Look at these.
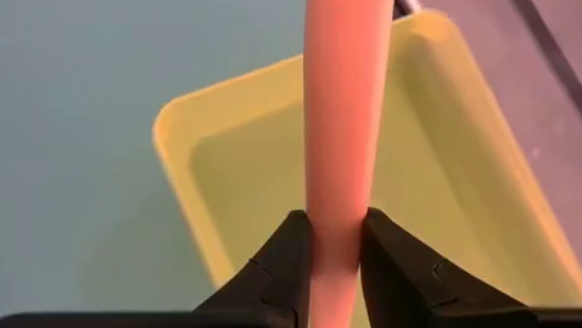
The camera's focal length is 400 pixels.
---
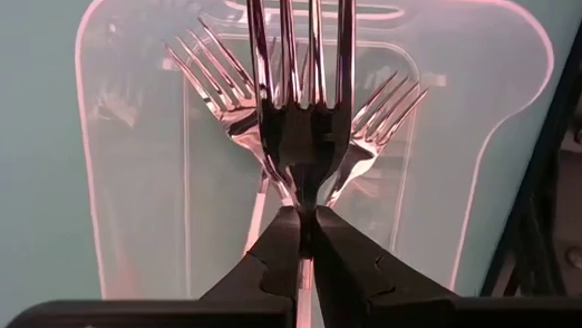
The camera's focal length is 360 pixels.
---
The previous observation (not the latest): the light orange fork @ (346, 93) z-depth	8.4 centimeters
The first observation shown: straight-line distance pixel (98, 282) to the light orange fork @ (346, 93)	21.3 centimeters
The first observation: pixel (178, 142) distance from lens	23.1 centimeters
